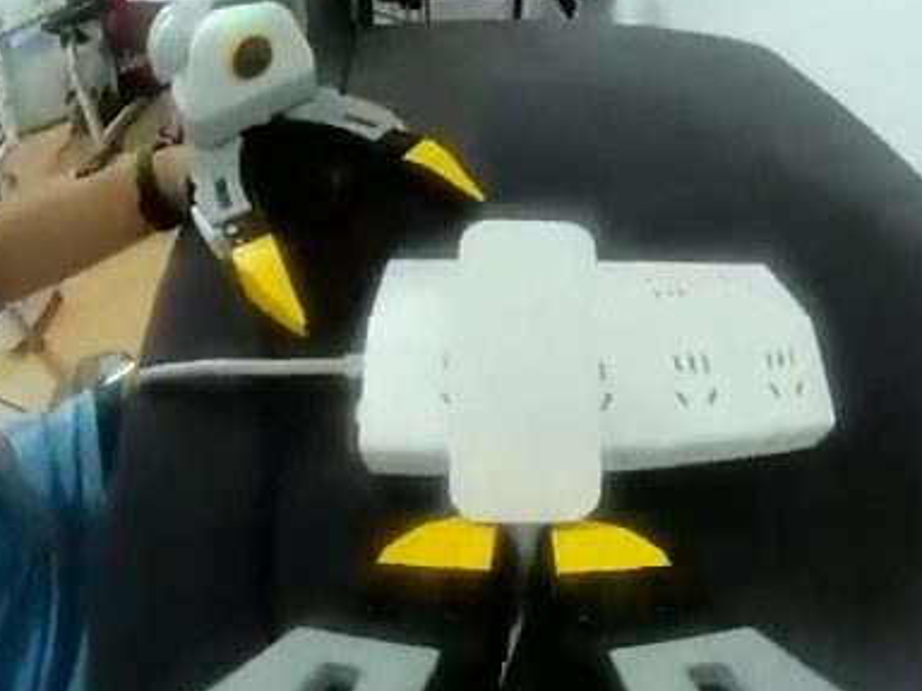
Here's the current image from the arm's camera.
Input: Would pushing the power strip toward the white lamp plug send it rightward in this image?
Output: No.
Input: A hand reaching in from which edge of the photo is less likely to knock the power strip, right or left?
Output: Left.
Input: For an observer way out past the power strip and the white lamp plug, facing the camera, which would be the background object, the white lamp plug or the power strip?
Output: The white lamp plug.
